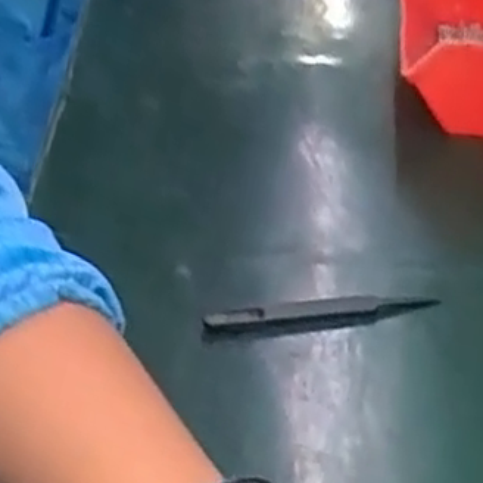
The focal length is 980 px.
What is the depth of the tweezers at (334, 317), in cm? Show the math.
Opposite edges: (202, 328), (439, 301)
Actual size parallel to the image plane: about 11.2 cm
Apparent size = sqrt((439 - 202)^2 + (328 - 301)^2) = 239 px
Distance = focal length * actual size / apparent size = 980 * 11.2 / 239 = 45.9 cm
